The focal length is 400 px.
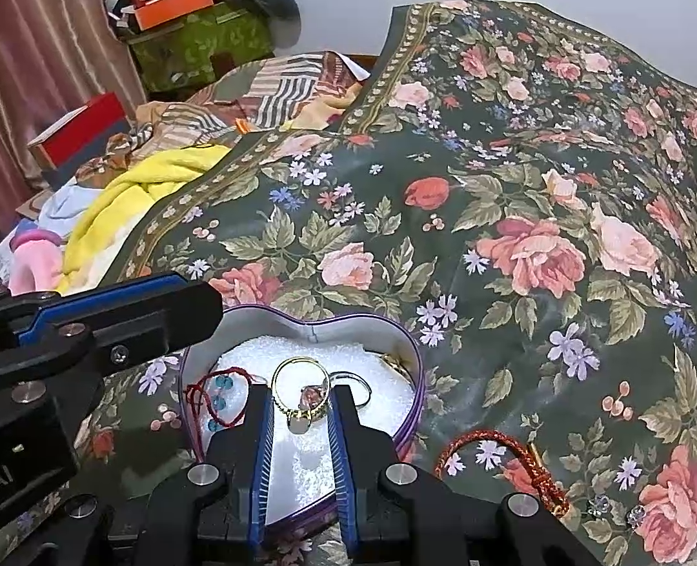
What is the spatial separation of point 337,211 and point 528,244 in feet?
0.399

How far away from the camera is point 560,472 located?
0.147 metres

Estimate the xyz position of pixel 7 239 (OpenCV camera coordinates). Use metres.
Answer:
(-0.749, -0.110, 0.644)

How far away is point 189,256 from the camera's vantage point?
0.773ft

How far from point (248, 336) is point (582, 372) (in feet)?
0.519

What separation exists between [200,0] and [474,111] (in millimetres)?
1182

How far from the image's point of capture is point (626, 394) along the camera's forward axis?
0.495 feet

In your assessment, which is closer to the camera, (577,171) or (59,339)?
(59,339)

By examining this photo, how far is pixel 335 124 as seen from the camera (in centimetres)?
47.9

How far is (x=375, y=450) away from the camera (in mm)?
90

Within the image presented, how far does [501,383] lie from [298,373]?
93mm

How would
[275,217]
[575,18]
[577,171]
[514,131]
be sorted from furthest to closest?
[575,18], [514,131], [577,171], [275,217]

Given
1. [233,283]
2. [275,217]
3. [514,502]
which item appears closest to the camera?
[514,502]

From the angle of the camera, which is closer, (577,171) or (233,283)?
(233,283)

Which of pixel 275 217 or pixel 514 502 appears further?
pixel 275 217

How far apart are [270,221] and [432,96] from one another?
319mm

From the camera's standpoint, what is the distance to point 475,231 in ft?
0.694

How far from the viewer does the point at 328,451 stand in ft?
0.447

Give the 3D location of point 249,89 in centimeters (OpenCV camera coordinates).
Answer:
(-24.0, -50.3, 92.1)

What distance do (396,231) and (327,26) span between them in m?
1.536

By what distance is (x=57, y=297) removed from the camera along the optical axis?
0.094 meters

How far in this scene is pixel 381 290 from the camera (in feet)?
0.719

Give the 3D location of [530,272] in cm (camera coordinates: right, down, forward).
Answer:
(9.3, -0.6, 18.8)
